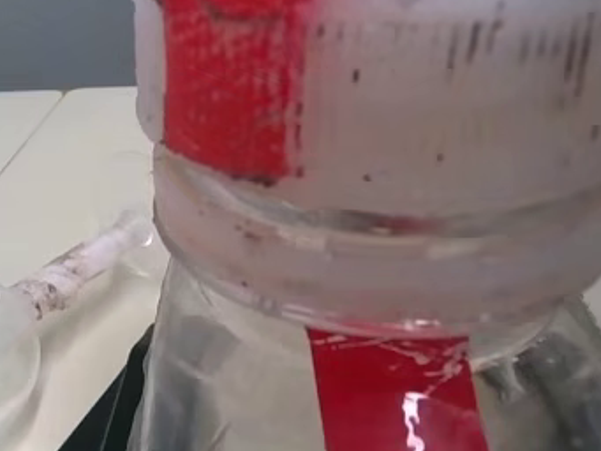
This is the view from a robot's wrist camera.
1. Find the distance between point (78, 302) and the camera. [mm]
Estimated at 317 millimeters.
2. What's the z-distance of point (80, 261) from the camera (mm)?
The depth is 285 millimeters.
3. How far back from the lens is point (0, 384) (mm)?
Point (0, 384) sits about 238 millimeters away.
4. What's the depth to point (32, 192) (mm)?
Depth: 423 millimeters.
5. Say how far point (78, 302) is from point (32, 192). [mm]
Best guess: 135 millimeters.
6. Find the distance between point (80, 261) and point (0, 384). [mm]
Somewhere around 64 millimeters.
